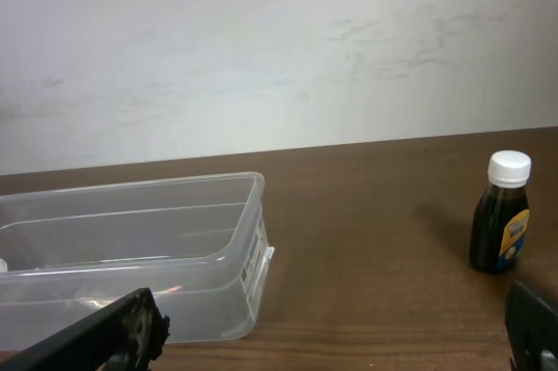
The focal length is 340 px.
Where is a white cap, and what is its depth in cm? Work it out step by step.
Location: (510, 162)
Endpoints: (490, 165), (529, 173)
Span in pixels = √((529 - 490)² + (173 - 165)²) = 40 px
Real span ≈ 3.0 cm
Depth = focal length · real span / span in pixels = 340 · 3.0 / 40 = 25.5 cm
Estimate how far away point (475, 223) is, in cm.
30.7
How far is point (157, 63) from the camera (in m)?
0.597
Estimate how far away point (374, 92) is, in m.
0.601
